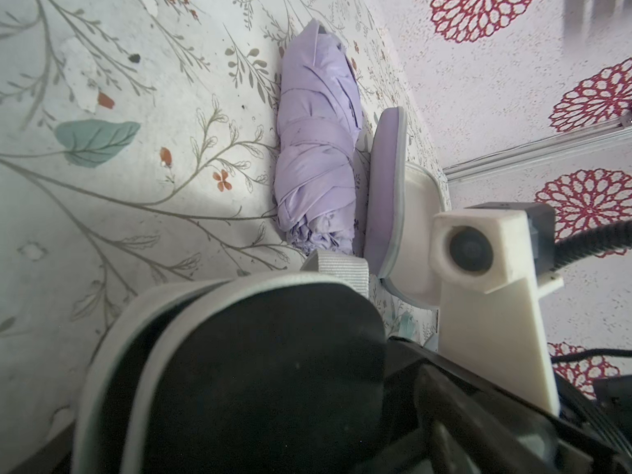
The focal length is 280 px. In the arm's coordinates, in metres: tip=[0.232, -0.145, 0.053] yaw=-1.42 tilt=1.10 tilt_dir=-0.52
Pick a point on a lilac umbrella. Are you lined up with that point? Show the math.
Lilac umbrella: pixel (315, 160)
Going straight down, the gripper lands at: (214, 367)
Offset right in the picture ≈ 0.039 m
Offset up in the picture ≈ 0.103 m
Picture right, in the arm's axes = (cos(yaw), sin(yaw)) = (cos(-1.42), sin(-1.42)) = (0.150, -0.989)
Picture up, in the arm's axes = (-sin(yaw), cos(yaw)) = (0.989, 0.150)
Move = offset right * picture right + offset up * picture up = 0.039 * (0.150, -0.989) + 0.103 * (0.989, 0.150) = (0.108, -0.023) m
Target = tip + move = (0.232, -0.145) + (0.108, -0.023) = (0.340, -0.168) m
Length of the move = sqrt(0.108^2 + (-0.023)^2) = 0.110 m
Lined up (within 0.02 m)? 0.110 >= 0.02, so no
